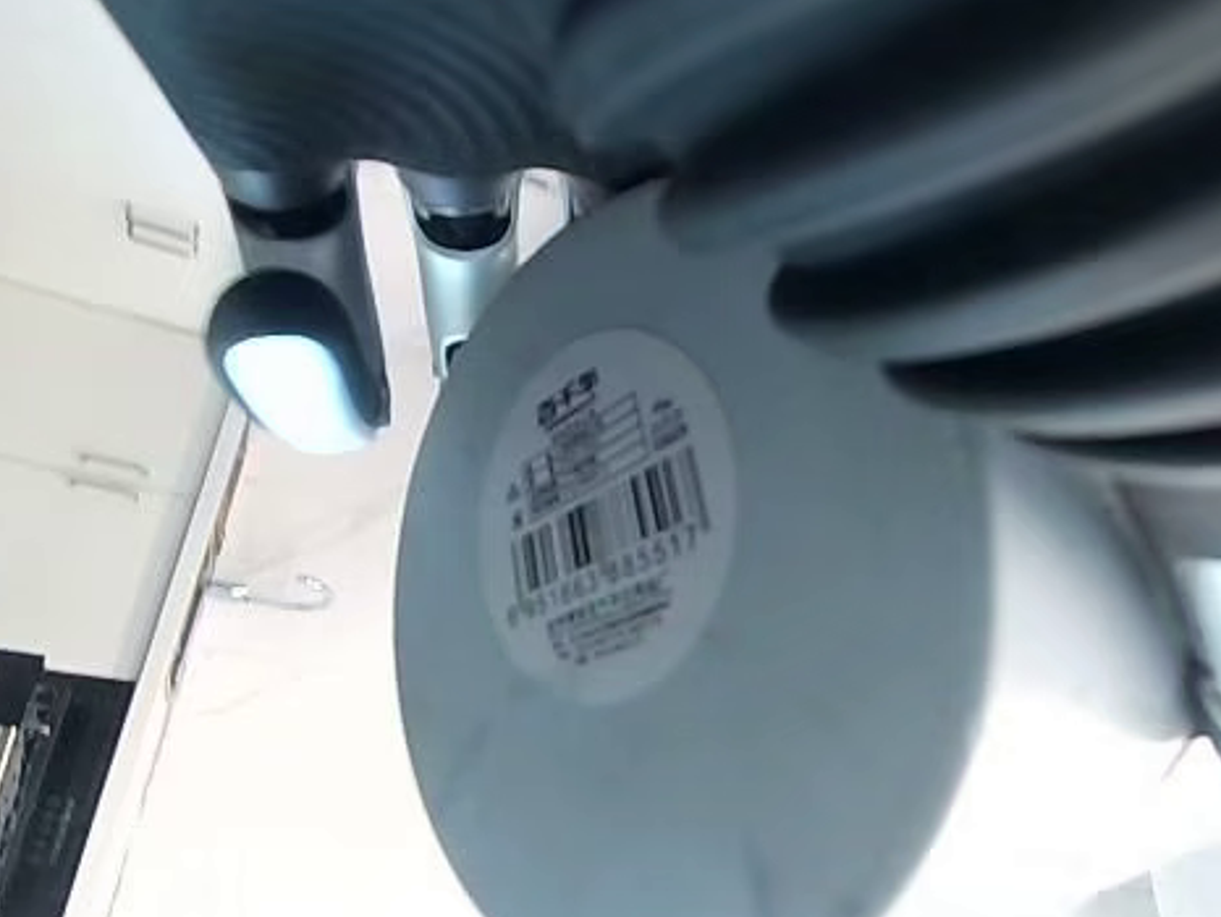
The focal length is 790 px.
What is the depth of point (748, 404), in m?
0.08
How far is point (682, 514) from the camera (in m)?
0.08
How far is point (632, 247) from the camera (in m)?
0.09
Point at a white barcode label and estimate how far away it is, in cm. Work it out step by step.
Pixel: (609, 486)
Endpoints: (599, 337), (617, 701)
Size in pixels = sqrt((617 - 599)^2 + (701 - 337)^2) = 364 px
Real size ≈ 4.1 cm
Depth = focal length * real size / size in pixels = 790 * 4.1 / 364 = 8.9 cm
